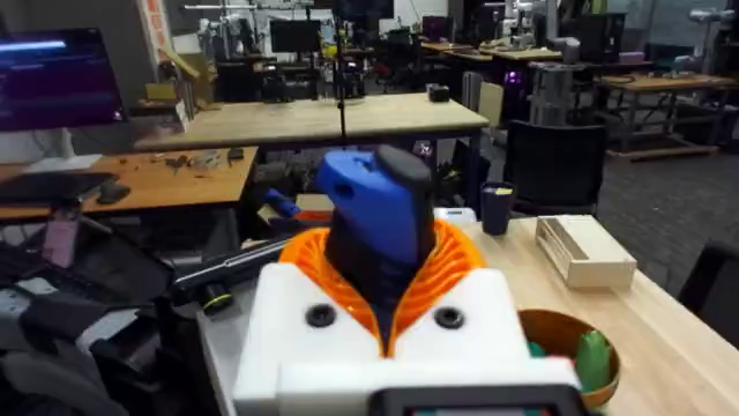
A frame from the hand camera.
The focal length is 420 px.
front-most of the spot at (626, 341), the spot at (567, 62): spot at (626, 341)
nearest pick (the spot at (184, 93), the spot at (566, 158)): spot at (566, 158)
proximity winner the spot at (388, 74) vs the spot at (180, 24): spot at (180, 24)
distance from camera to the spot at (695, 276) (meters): 1.01
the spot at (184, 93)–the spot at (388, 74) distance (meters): 3.11
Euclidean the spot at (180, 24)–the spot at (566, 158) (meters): 4.23
